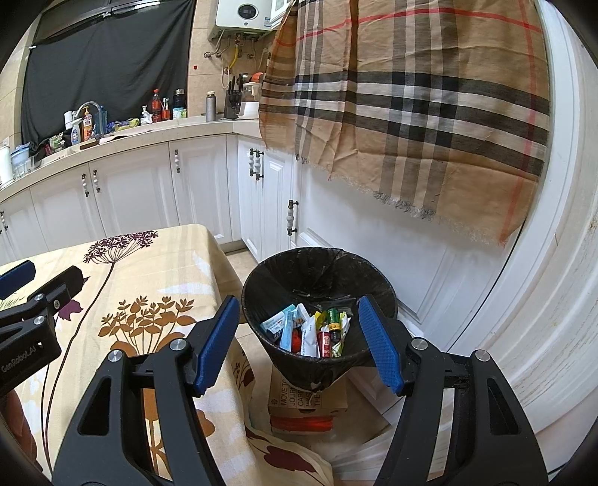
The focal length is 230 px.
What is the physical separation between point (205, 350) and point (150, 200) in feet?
3.878

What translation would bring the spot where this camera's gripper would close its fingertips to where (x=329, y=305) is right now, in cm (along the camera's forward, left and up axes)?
(36.8, -6.3, -10.7)

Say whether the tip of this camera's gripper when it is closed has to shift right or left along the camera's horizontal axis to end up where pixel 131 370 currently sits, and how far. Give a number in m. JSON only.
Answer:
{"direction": "left", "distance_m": 0.065}

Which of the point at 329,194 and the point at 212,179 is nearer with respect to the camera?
the point at 329,194

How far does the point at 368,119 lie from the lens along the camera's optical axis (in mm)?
325

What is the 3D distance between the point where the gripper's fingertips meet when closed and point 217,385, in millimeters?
127

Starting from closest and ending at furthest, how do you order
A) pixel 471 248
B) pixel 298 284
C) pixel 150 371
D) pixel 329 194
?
pixel 150 371
pixel 471 248
pixel 298 284
pixel 329 194

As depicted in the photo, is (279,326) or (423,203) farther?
(279,326)

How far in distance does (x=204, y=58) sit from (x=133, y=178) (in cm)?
100.7

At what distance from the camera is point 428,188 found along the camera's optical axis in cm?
28.2

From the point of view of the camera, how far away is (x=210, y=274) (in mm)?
300

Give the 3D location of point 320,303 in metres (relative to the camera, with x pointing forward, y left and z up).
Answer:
(0.511, -0.045, -0.142)

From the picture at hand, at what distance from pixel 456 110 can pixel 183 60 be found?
1.745m

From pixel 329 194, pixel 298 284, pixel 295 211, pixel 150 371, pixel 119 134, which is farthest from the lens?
pixel 119 134

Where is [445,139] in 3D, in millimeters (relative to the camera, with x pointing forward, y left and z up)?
(234, -188, 131)

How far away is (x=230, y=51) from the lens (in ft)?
3.790

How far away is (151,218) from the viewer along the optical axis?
3.341 ft

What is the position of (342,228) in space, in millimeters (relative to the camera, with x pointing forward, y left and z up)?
(537, -99, 30)

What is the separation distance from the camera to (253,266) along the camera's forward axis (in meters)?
1.294

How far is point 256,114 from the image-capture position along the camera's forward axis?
118.2 cm

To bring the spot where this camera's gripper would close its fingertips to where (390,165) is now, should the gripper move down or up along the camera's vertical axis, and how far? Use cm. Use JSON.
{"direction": "up", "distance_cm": 15.1}

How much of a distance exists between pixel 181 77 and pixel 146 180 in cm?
89.0

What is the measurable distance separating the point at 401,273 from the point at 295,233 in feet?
1.328

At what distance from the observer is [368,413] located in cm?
56.9

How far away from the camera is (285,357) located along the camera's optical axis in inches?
11.53

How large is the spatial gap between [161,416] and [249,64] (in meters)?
1.837

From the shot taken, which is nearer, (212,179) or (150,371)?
(150,371)
